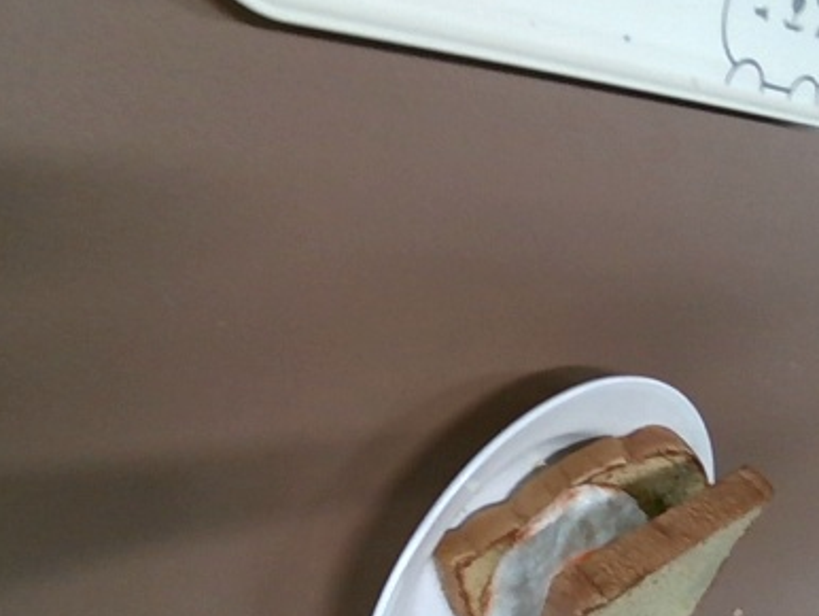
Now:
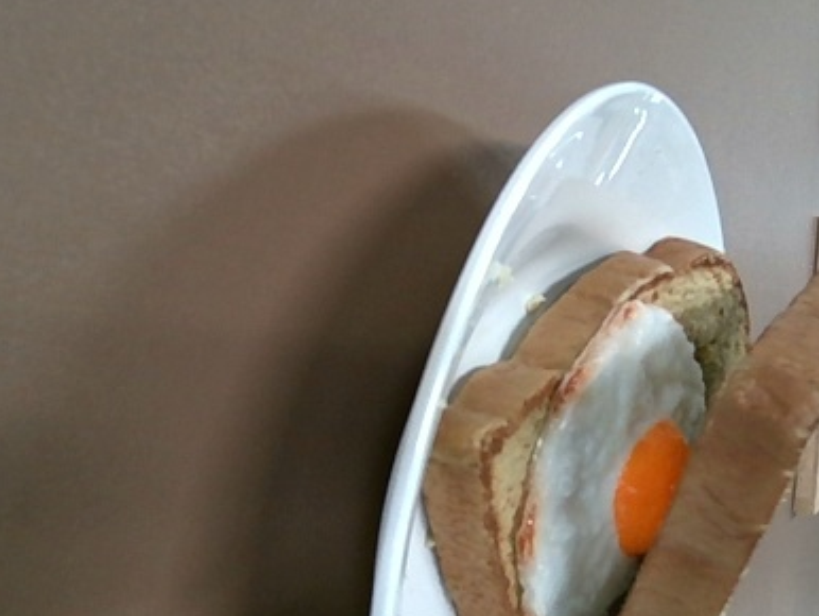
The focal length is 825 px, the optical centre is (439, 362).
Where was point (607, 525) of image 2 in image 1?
[543, 601]
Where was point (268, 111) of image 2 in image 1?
[383, 414]
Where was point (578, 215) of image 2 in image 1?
[571, 430]
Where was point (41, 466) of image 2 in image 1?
[270, 566]
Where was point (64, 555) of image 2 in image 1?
[275, 595]
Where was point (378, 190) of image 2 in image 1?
[443, 428]
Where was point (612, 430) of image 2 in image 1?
[554, 558]
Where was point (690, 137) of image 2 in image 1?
[659, 388]
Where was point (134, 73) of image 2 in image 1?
[321, 422]
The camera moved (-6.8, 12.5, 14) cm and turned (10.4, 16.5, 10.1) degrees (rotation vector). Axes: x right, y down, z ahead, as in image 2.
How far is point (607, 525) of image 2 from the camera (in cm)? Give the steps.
In image 1: (543, 601)
Lens distortion: small
Without the rotation = (543, 601) rotated by (-10.4, -16.5, -10.1) degrees = (361, 771)
Shift in x = 361 - 607 = -246 px
Pixels from centre = 361 - 439 = -78 px
Depth = (focal length * move right - pixels from centre * move ahead) / shift = (825 * (-6.8) - (-78) * 14) / (-246) = (-5610 - (-1092)) / (-246) = -4518 / (-246) = 18.4 cm
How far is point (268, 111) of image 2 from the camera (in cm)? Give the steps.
In image 1: (383, 414)
Lens distortion: small
Without the rotation = (383, 414) rotated by (-10.4, -16.5, -10.1) degrees = (153, 609)
Shift in y = 609 - 111 = 498 px
Pixels from centre = 609 - 362 = 247 px
Depth = (focal length * move down - pixels from centre * move ahead) / shift = (825 * 12.5 - 247 * 14) / 498 = (10312.5 - 3458) / 498 = 6854.5 / 498 = 13.8 cm
